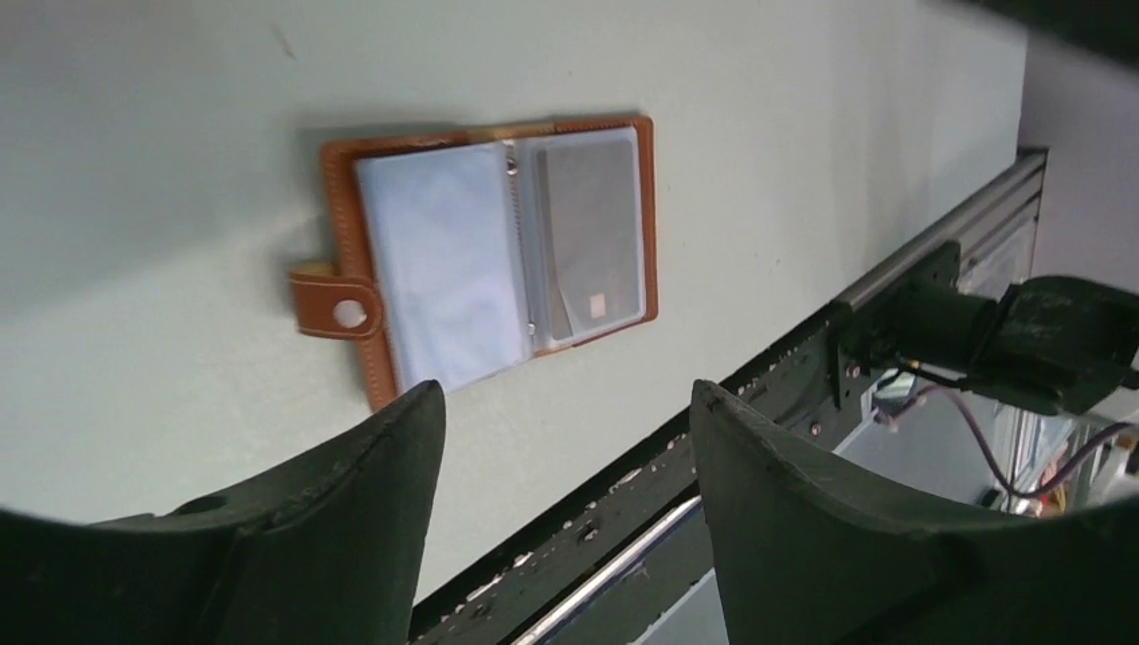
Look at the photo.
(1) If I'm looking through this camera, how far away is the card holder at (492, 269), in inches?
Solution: 9 inches
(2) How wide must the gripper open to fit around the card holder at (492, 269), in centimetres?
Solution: 10 centimetres
